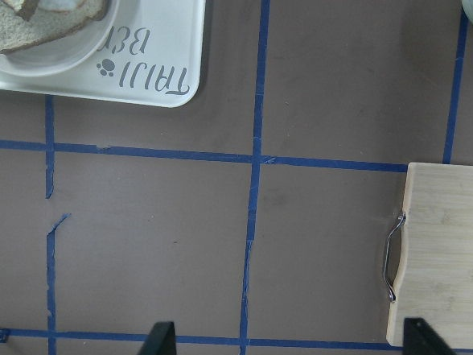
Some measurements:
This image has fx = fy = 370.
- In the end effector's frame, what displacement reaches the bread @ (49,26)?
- 24.1 centimetres to the left, 21.1 centimetres up and 26.9 centimetres forward
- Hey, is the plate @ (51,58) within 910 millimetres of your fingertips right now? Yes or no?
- Yes
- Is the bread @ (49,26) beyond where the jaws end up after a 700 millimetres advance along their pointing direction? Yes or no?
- No
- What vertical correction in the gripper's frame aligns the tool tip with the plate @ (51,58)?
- 18.2 centimetres up
